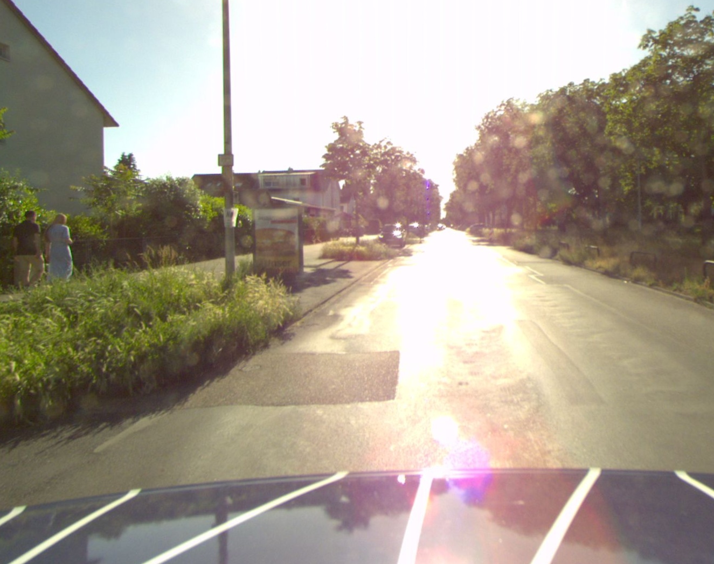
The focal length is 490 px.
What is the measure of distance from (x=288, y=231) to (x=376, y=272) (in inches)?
180

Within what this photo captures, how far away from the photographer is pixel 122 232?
16.2 meters

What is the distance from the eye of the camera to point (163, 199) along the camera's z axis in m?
18.4

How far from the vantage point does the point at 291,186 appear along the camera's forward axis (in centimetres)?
7194

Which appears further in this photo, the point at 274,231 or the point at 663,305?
the point at 274,231

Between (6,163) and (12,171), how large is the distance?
0.32m

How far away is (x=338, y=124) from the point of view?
22267mm

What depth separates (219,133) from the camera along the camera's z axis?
25.9ft

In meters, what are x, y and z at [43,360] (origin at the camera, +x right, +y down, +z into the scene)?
(-3.10, 0.75, 5.68)

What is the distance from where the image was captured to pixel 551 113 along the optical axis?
70.5 ft

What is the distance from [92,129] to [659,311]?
70.8 feet

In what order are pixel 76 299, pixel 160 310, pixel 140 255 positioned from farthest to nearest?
1. pixel 140 255
2. pixel 76 299
3. pixel 160 310

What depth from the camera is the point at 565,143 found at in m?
19.8

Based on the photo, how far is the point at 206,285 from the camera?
933cm

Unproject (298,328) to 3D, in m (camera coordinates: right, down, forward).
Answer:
(-0.83, 0.70, 8.09)

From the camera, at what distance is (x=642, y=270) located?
1207cm

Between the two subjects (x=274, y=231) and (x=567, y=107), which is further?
(x=567, y=107)

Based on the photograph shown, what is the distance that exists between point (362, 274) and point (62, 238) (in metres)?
8.50

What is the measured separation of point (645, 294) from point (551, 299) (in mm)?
2316

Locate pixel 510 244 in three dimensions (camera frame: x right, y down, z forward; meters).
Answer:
(10.87, -2.60, 33.05)

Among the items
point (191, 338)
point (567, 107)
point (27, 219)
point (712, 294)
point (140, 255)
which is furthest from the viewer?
point (567, 107)

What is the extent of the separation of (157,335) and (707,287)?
9.69 meters

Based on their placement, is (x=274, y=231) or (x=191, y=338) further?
(x=274, y=231)
